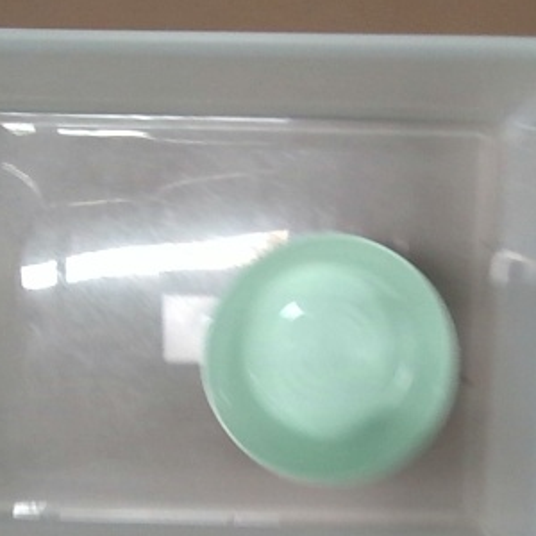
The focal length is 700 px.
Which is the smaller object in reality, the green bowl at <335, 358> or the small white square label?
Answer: the small white square label
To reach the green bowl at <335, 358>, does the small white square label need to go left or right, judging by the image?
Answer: right
